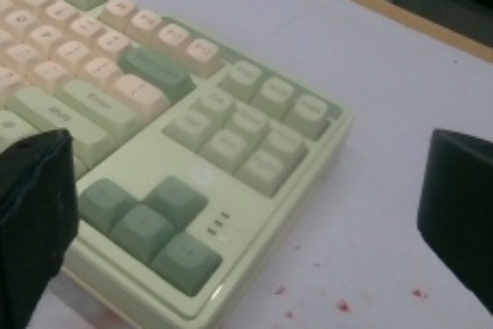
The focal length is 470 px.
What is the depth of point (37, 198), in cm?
8.1
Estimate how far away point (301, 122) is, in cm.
22.7
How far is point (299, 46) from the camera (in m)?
0.359
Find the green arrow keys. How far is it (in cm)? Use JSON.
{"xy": [154, 226], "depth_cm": 16.9}
